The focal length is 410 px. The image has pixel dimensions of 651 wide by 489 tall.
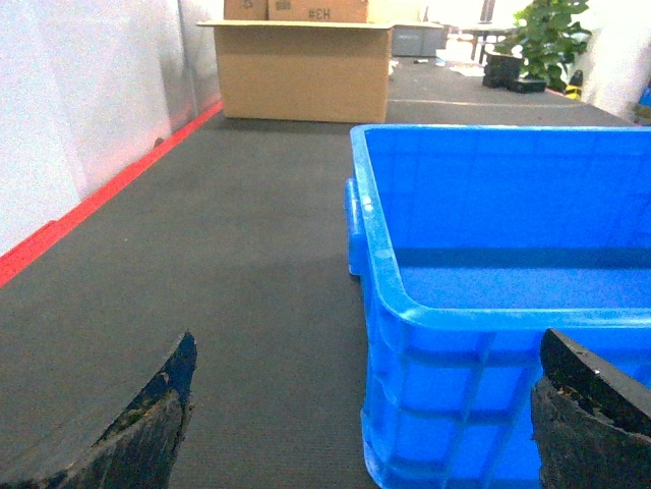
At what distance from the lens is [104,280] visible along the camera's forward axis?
498 millimetres

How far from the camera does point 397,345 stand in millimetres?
207

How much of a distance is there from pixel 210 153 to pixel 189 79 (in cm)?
40.7

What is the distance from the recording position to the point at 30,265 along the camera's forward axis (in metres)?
0.524

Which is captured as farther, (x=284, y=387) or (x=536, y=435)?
(x=284, y=387)

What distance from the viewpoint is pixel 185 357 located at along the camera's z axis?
93 mm

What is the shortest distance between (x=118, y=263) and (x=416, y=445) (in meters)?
0.443

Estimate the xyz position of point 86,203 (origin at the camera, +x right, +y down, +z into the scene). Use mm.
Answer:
(-424, -88, 701)

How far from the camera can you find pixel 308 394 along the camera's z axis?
0.355 m

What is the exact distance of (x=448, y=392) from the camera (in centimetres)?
22.4

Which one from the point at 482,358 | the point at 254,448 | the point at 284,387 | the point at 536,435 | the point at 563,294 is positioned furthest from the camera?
the point at 563,294

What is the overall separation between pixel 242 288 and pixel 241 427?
189 millimetres

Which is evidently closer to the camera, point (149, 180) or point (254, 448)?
point (254, 448)

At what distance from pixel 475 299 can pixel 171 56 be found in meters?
0.997

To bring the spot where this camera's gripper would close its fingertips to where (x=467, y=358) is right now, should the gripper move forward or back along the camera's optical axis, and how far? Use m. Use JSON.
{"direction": "forward", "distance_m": 0.105}

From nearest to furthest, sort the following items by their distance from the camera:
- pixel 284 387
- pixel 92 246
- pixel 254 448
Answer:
1. pixel 254 448
2. pixel 284 387
3. pixel 92 246

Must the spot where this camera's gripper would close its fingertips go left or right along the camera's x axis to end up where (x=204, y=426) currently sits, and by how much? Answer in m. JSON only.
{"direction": "left", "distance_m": 0.112}

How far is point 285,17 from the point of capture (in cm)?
106.0

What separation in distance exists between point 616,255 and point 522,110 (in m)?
1.026

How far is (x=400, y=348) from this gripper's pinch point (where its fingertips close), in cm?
11.0

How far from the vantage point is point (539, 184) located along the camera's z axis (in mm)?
497

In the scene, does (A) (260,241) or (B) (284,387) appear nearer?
(B) (284,387)

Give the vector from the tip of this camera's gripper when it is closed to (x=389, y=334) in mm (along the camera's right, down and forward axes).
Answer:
(19, 18, 111)

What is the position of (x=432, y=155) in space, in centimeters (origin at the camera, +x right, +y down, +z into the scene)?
(11.2, -11.4, 47.3)

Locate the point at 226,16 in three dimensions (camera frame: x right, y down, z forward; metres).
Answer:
(-0.286, -0.626, 1.078)

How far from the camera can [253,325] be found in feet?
1.406

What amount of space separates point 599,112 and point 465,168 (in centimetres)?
121.7
